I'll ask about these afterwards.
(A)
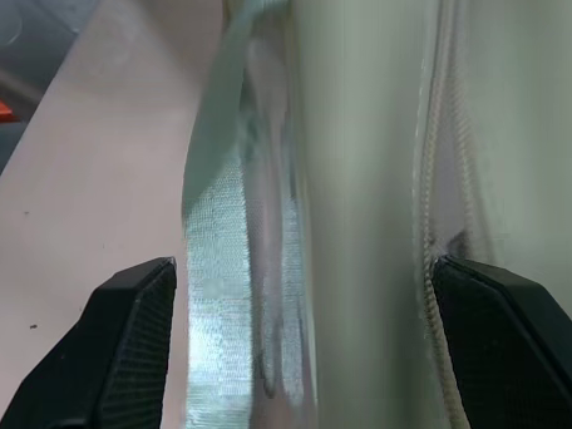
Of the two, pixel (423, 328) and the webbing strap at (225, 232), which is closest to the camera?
Pixel (423, 328), I think.

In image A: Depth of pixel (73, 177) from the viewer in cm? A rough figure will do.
The depth is 23 cm.

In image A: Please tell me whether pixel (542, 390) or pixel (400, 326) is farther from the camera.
It's pixel (400, 326).

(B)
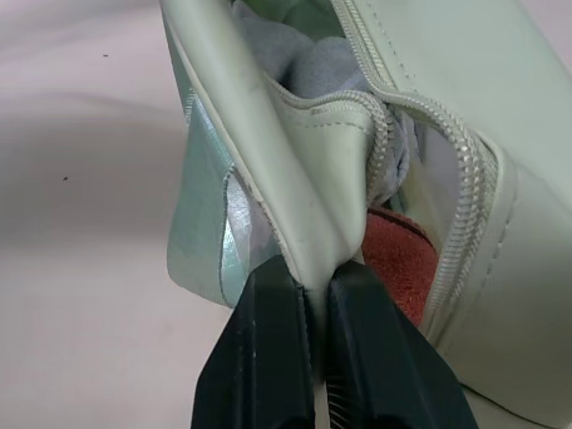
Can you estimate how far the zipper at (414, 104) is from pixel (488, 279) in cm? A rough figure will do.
It's about 4 cm.

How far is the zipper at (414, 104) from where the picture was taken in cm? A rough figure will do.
I'd say 10 cm.

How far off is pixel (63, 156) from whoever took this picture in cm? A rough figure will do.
Its depth is about 29 cm.

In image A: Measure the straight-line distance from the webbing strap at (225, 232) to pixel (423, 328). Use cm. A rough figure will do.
About 5 cm apart.

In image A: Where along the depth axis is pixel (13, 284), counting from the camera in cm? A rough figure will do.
21 cm or so.

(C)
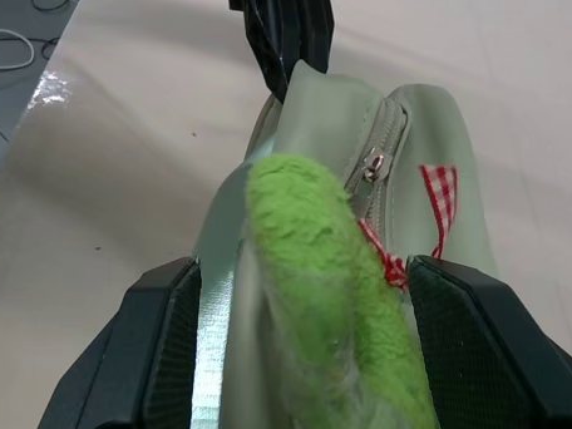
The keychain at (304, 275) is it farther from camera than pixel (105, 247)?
No.

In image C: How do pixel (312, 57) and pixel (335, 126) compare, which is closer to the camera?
It's pixel (335, 126).

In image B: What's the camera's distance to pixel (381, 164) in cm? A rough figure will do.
The camera is 10 cm from pixel (381, 164).

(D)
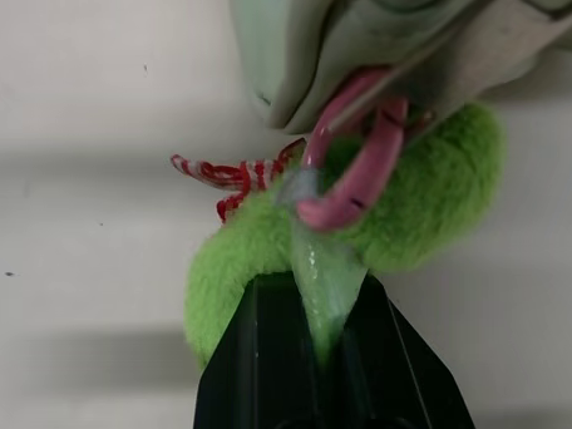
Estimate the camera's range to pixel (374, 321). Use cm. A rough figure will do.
Its depth is about 7 cm.

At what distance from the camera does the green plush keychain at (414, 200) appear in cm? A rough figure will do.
7 cm from the camera.

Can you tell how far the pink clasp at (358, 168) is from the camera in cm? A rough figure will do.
The camera is 7 cm from the pink clasp at (358, 168).

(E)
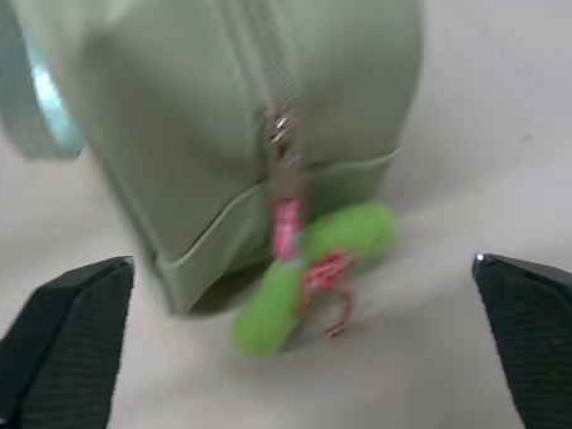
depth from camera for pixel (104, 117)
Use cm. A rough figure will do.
Maybe 12 cm.

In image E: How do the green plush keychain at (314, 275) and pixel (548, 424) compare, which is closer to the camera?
Closer: pixel (548, 424)

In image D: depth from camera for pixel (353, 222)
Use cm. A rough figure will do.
Depth: 7 cm.

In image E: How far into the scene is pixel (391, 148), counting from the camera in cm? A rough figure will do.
Roughly 18 cm.

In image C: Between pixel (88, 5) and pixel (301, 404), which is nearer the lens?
Pretty sure it's pixel (301, 404).

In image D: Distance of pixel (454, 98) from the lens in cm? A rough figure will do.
I'd estimate 7 cm.

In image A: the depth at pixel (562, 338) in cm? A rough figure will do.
Its depth is about 7 cm.

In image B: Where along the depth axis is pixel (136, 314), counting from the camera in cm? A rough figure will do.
Approximately 23 cm.

